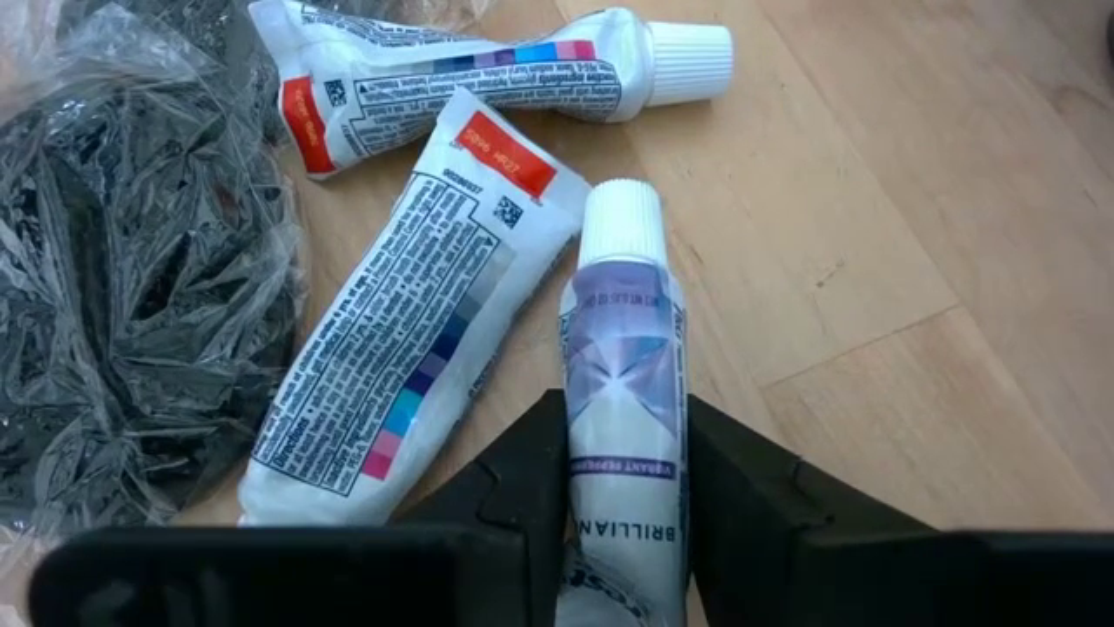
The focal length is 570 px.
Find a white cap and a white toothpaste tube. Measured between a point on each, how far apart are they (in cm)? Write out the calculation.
White cap: at (693, 51), depth: about 11.6 cm
White toothpaste tube: at (373, 72), depth: about 11.0 cm
Gap across the image: about 6.5 cm
Depth gap = 11.6 - 11.0 = 0.6 cm
Distance = sqrt(gap across the image^2 + depth gap^2) = sqrt(6.5^2 + 0.6^2) = 6.5 cm
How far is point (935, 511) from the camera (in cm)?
10.2
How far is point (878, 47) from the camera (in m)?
0.134
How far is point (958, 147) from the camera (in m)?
0.125
